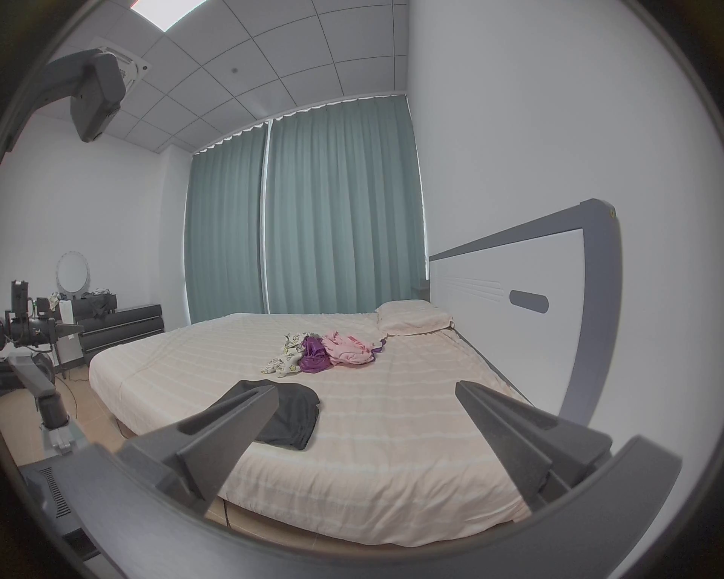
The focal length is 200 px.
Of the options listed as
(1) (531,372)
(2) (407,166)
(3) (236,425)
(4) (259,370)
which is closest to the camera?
(3) (236,425)

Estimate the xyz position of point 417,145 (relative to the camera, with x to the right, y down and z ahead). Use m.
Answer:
(0.577, -1.477, 1.674)

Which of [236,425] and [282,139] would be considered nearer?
[236,425]

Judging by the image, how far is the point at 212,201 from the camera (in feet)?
7.09

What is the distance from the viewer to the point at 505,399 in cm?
6.3

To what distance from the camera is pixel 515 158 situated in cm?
35.8

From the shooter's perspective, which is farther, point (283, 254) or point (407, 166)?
point (283, 254)

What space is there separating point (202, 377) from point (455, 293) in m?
1.21

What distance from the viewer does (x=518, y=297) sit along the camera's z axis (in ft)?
1.40

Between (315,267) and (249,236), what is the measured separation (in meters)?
0.95

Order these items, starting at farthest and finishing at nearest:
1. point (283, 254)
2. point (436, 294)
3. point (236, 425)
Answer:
point (283, 254)
point (436, 294)
point (236, 425)

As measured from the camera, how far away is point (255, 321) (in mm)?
1529

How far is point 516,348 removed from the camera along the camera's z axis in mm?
427

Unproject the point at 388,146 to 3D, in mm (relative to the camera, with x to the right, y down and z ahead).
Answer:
(296, -1566, 1829)

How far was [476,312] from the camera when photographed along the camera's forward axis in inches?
27.82

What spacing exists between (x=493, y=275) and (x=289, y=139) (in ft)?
8.64

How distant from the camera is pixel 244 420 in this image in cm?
6.1

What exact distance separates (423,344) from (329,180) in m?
1.91

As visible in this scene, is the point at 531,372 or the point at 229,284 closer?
the point at 531,372

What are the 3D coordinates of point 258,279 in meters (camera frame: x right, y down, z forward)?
(-1.221, -0.122, 2.149)

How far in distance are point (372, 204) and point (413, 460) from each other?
6.676 ft

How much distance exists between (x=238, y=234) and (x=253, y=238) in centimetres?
25.0

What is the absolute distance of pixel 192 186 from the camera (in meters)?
2.19
